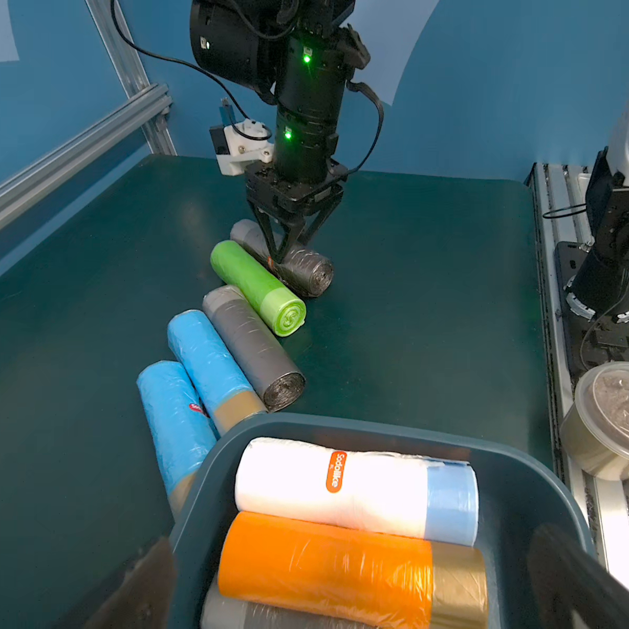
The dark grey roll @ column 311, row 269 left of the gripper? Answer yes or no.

yes

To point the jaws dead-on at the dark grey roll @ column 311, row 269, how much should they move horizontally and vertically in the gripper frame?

left by 3.9 cm, down by 3.0 cm

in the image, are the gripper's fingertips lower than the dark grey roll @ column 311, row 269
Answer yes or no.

yes

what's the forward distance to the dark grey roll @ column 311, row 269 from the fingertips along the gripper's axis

32.7 cm

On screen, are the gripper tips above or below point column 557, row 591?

above

